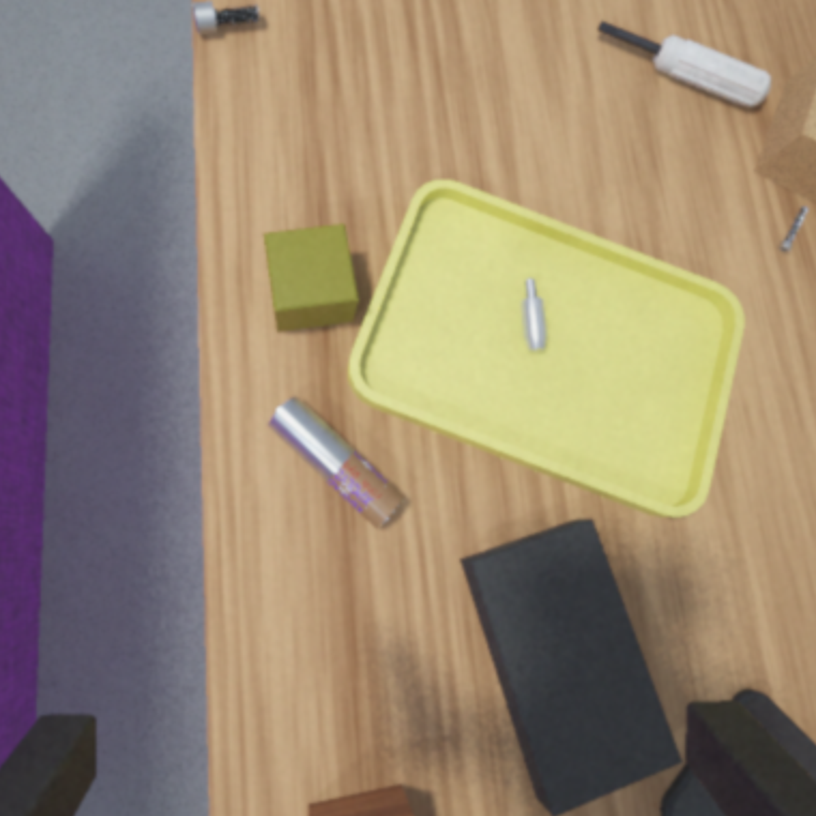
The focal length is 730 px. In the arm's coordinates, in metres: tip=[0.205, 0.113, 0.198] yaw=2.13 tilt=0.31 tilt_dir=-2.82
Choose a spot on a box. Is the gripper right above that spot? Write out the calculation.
Box: pixel (570, 666)
Going straight down, the gripper lands at: (335, 607)
Error right in the picture ≈ 0.092 m
Error up in the picture ≈ -0.022 m
Picture right, in the arm's axes = (cos(yaw), sin(yaw)) = (cos(2.13), sin(2.13)) = (-0.531, 0.848)
Picture up, in the arm's axes = (-sin(yaw), cos(yaw)) = (-0.848, -0.531)
Move = error right * picture right + error up * picture up = 0.092 * (-0.531, 0.848) + (-0.022) * (-0.848, -0.531) = (-0.030, 0.090) m
Target = tip + move = (0.205, 0.113) + (-0.030, 0.090) = (0.175, 0.203) m
Distance to move = sqrt((-0.030)^2 + 0.090^2) = 0.095 m
Lined up (within 0.02 m)? 0.095 >= 0.02, so no
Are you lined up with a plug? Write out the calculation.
Plug: pixel (533, 318)
Going straight down, the gripper lands at: (335, 607)
Error right in the picture ≈ 0.091 m
Error up in the picture ≈ 0.125 m
Picture right, in the arm's axes = (cos(yaw), sin(yaw)) = (cos(2.13), sin(2.13)) = (-0.531, 0.848)
Picture up, in the arm's axes = (-sin(yaw), cos(yaw)) = (-0.848, -0.531)
Move = error right * picture right + error up * picture up = 0.091 * (-0.531, 0.848) + 0.125 * (-0.848, -0.531) = (-0.154, 0.011) m
Target = tip + move = (0.205, 0.113) + (-0.154, 0.011) = (0.051, 0.124) m
Distance to move = sqrt((-0.154)^2 + 0.011^2) = 0.154 m
Lined up (within 0.02 m)? 0.154 >= 0.02, so no
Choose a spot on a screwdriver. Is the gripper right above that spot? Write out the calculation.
Screwdriver: pixel (701, 67)
Going straight down, the gripper lands at: (335, 607)
Error right in the picture ≈ 0.193 m
Error up in the picture ≈ 0.265 m
Picture right, in the arm's axes = (cos(yaw), sin(yaw)) = (cos(2.13), sin(2.13)) = (-0.531, 0.848)
Picture up, in the arm's axes = (-sin(yaw), cos(yaw)) = (-0.848, -0.531)
Move = error right * picture right + error up * picture up = 0.193 * (-0.531, 0.848) + 0.265 * (-0.848, -0.531) = (-0.327, 0.023) m
Target = tip + move = (0.205, 0.113) + (-0.327, 0.023) = (-0.122, 0.136) m
Distance to move = sqrt((-0.327)^2 + 0.023^2) = 0.328 m
Lined up (within 0.02 m)? 0.328 >= 0.02, so no
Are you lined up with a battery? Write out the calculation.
Battery: pixel (336, 460)
Going straight down, the gripper lands at: (335, 607)
Error right in the picture ≈ -0.001 m
Error up in the picture ≈ 0.059 m
Picture right, in the arm's axes = (cos(yaw), sin(yaw)) = (cos(2.13), sin(2.13)) = (-0.531, 0.848)
Picture up, in the arm's axes = (-sin(yaw), cos(yaw)) = (-0.848, -0.531)
Move = error right * picture right + error up * picture up = -0.001 * (-0.531, 0.848) + 0.059 * (-0.848, -0.531) = (-0.050, -0.032) m
Target = tip + move = (0.205, 0.113) + (-0.050, -0.032) = (0.155, 0.081) m
Distance to move = sqrt((-0.050)^2 + (-0.032)^2) = 0.059 m
Lined up (within 0.02 m)? 0.059 >= 0.02, so no
